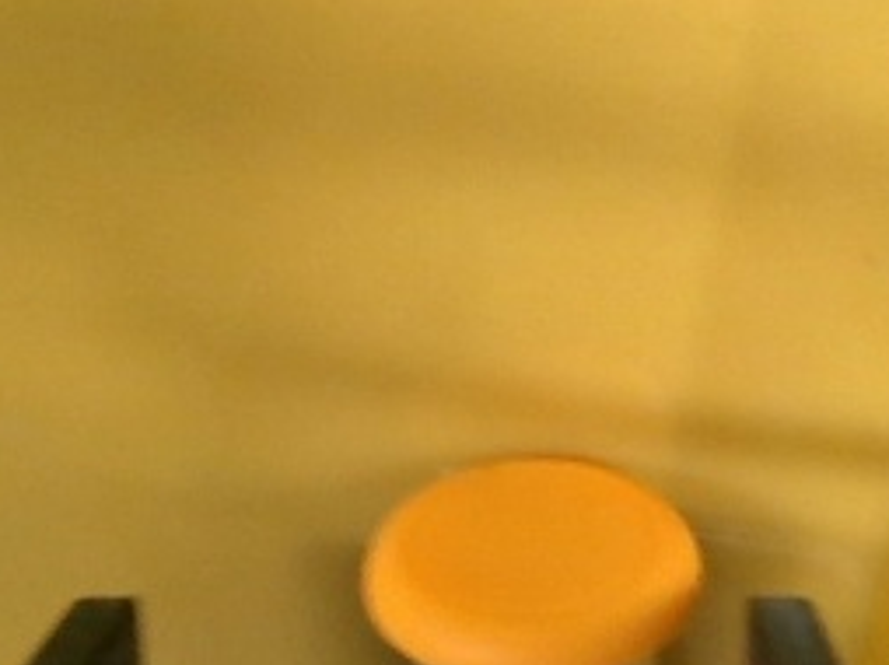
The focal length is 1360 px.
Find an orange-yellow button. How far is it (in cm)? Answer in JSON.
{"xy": [530, 575], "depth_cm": 15.5}
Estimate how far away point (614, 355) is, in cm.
17.4
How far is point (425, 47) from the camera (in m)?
0.163
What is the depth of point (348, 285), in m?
0.172
